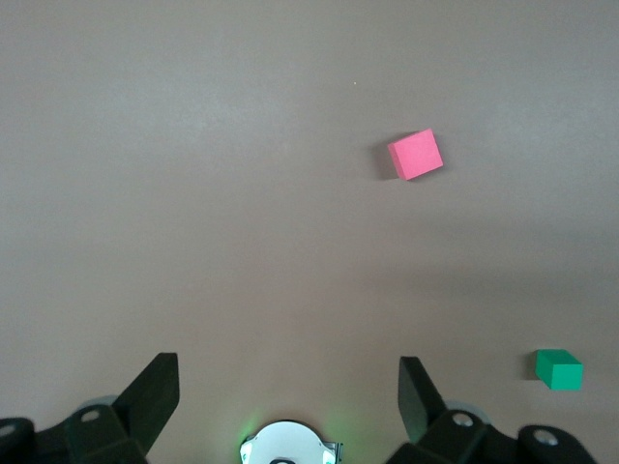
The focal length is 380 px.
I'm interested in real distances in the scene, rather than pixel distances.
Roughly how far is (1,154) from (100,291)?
293mm

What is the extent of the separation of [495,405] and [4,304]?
0.960 meters

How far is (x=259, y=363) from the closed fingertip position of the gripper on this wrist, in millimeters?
585

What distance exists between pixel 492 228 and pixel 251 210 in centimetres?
41.5

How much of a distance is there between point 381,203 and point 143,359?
541 mm

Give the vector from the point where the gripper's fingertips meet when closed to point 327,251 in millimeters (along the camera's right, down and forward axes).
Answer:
(37, -35, 498)

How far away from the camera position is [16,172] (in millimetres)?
660

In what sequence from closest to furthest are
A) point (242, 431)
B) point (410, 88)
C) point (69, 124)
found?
point (410, 88) < point (69, 124) < point (242, 431)

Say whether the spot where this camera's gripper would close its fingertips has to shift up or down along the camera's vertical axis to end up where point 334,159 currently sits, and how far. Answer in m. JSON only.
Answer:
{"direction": "up", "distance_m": 0.192}

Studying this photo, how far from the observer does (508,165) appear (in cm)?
61.6

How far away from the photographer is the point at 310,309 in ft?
2.251

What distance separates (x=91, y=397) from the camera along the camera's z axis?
0.748 meters

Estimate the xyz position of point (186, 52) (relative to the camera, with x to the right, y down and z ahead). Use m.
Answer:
(-0.205, -0.298, 0.605)

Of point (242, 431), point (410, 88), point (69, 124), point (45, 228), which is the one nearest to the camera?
point (410, 88)

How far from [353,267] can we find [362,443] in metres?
0.364

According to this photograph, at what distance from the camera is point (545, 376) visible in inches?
25.97

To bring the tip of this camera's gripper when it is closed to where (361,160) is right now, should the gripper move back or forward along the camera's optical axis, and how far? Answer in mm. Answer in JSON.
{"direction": "forward", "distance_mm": 463}

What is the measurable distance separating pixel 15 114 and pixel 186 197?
1.055 feet

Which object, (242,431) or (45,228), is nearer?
(45,228)

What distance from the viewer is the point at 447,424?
10.4 cm

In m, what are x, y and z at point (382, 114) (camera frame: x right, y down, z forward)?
(0.114, -0.198, 0.610)

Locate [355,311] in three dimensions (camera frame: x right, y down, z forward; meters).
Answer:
(0.078, 0.137, 0.683)

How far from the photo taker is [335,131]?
2.032 feet

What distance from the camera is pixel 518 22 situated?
1.874 feet

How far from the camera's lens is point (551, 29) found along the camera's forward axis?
57.1 cm

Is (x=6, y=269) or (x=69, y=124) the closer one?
(x=69, y=124)

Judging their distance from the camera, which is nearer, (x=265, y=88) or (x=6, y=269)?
(x=265, y=88)
